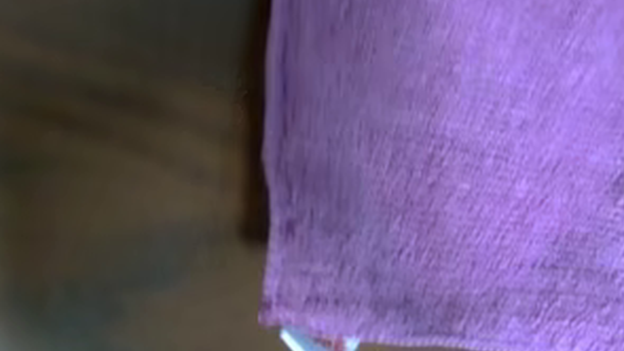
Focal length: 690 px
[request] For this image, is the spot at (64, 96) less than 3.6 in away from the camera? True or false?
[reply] False.
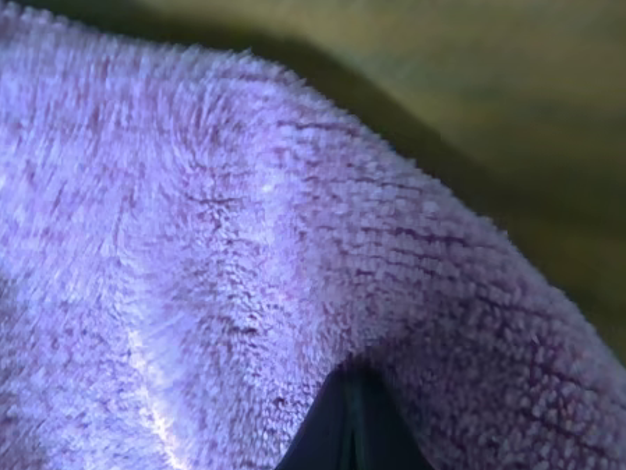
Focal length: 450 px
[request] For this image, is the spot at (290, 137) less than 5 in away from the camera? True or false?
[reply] True.
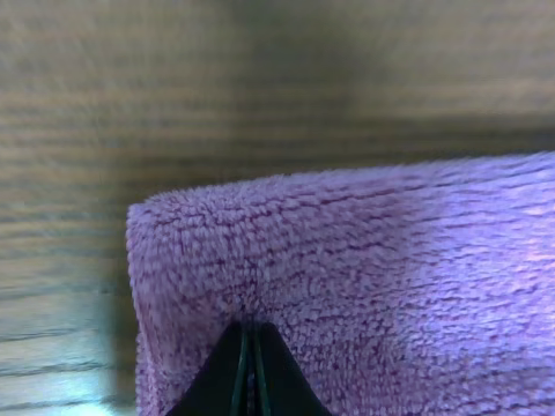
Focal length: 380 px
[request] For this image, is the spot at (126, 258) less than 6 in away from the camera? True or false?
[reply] True.
